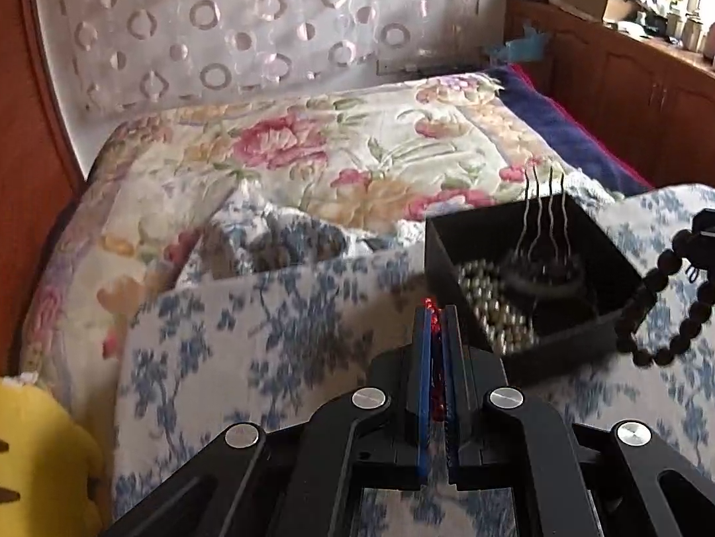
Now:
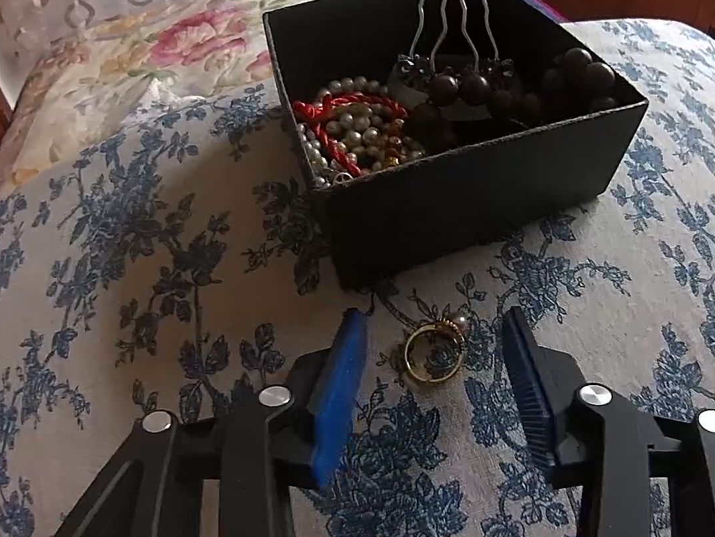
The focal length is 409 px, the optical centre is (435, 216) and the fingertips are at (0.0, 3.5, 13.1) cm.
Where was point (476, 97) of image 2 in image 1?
[559, 287]
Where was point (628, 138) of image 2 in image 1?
[650, 305]
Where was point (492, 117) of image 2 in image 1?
[566, 297]
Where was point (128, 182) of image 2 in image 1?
[312, 312]
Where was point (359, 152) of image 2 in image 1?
[487, 317]
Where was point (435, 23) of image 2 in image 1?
[533, 229]
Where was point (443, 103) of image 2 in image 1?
[536, 286]
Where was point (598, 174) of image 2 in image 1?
[626, 334]
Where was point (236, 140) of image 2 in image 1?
[396, 295]
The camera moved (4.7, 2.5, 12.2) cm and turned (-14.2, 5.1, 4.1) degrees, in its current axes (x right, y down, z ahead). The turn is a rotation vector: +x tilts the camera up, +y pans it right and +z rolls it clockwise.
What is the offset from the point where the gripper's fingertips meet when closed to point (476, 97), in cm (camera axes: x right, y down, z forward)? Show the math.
Match in image 1: (559, 287)
Lens distortion: too large to triangulate
Depth ~ 17.0 cm
Right of the camera ~ 1.8 cm
Down from the camera ~ -5.1 cm
From the fingertips = (right, down, depth) - fingertips = (1.8, -5.1, 17.0) - (0.0, 3.5, 13.1) = (1.8, -8.6, 3.9) cm
Between the fingers? no
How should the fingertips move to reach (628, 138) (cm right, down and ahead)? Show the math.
Match in image 1: (650, 305)
Lens distortion: too large to triangulate
Depth ~ 15.1 cm
Right of the camera ~ 7.9 cm
Down from the camera ~ -3.2 cm
From the fingertips = (right, down, depth) - fingertips = (7.9, -3.2, 15.1) - (0.0, 3.5, 13.1) = (7.9, -6.7, 2.0) cm
Between the fingers? no
